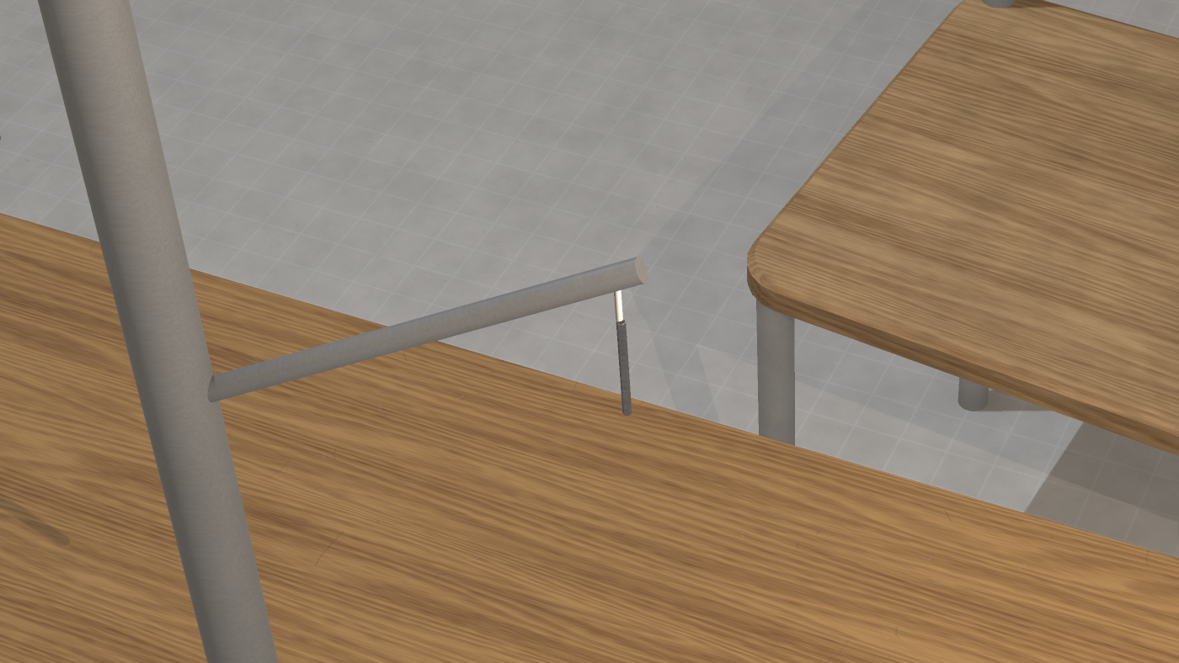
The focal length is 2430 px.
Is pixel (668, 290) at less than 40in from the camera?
No.

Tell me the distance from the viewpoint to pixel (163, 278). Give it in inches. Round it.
31in.

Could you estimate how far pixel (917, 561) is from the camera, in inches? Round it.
45in.

